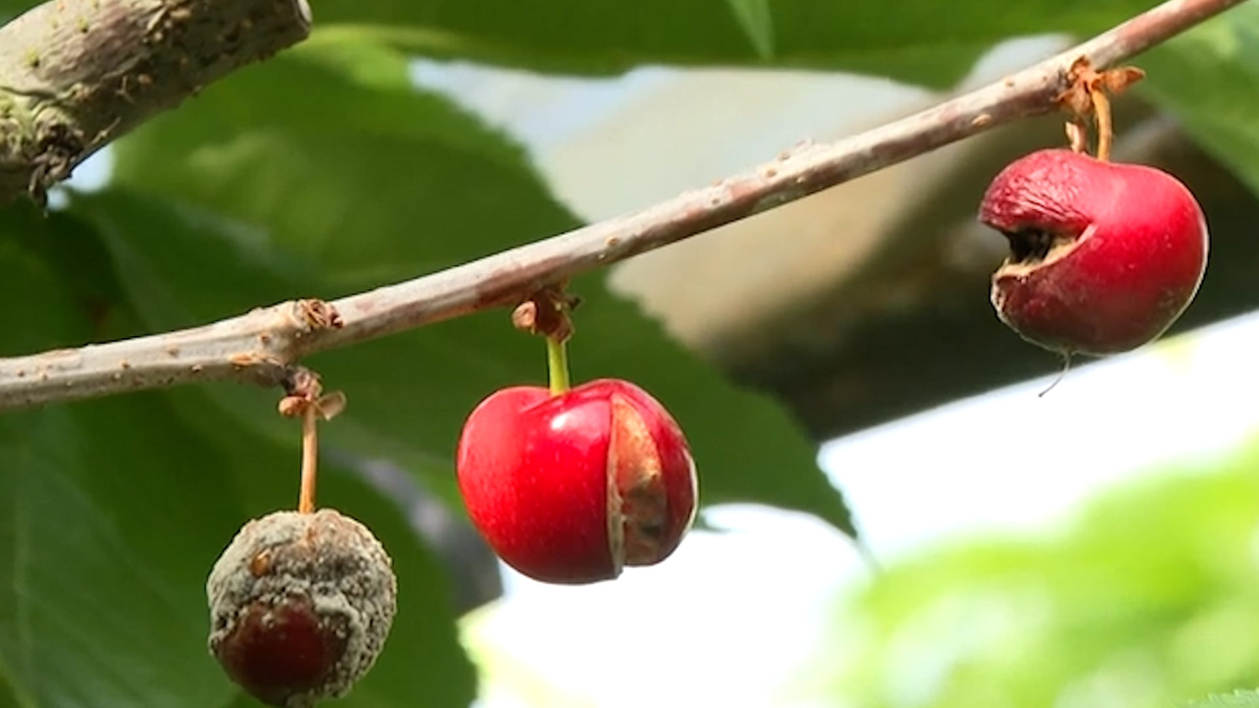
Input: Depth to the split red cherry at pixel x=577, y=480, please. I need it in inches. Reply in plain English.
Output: The split red cherry at pixel x=577, y=480 has a depth from the camera of 8.1 in.
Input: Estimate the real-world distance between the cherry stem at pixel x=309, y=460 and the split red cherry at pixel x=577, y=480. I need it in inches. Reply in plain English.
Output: Between the cherry stem at pixel x=309, y=460 and the split red cherry at pixel x=577, y=480, the distance is 0.9 in.
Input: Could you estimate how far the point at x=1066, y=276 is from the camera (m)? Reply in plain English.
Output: Relative to the camera, the point at x=1066, y=276 sits at a depth of 0.205 m.
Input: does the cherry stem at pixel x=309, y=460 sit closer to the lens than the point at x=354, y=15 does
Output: yep
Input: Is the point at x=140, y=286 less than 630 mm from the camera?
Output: yep
